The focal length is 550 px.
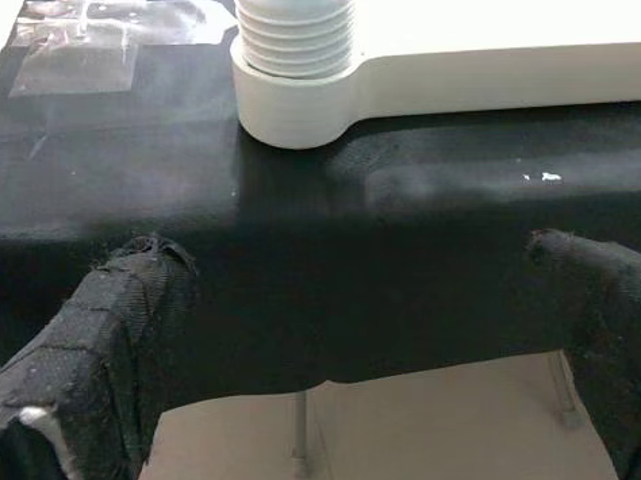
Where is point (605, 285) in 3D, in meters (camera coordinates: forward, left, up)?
(0.081, -0.042, -0.007)

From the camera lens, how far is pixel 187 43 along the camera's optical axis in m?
0.308

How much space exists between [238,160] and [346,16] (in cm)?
7.9

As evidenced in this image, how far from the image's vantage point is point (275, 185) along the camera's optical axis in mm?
241

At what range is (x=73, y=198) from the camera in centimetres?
22.8

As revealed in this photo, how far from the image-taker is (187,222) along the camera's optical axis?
228 mm

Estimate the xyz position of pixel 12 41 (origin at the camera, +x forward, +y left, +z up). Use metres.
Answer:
(0.299, 0.171, 0.111)

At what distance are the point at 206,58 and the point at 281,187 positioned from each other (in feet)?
0.354

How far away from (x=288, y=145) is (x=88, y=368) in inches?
7.67

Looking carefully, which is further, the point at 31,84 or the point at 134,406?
the point at 31,84

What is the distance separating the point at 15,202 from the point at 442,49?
0.657ft

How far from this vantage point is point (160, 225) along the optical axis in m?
0.226

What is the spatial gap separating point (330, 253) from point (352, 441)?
2.188ft

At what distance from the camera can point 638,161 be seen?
0.860 feet

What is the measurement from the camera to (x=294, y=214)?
9.21 inches

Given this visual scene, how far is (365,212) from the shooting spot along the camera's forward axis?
23.8 centimetres

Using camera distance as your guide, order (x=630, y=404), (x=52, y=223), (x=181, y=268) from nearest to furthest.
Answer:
1. (x=630, y=404)
2. (x=181, y=268)
3. (x=52, y=223)

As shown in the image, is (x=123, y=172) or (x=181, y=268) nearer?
(x=181, y=268)

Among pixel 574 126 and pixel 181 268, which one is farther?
pixel 574 126

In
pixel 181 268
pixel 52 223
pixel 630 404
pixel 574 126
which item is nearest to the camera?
pixel 630 404

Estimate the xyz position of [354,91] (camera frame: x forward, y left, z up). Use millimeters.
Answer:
(254, -16, 70)

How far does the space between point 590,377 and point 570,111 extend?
23.7 cm

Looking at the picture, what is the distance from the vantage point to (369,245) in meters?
0.243
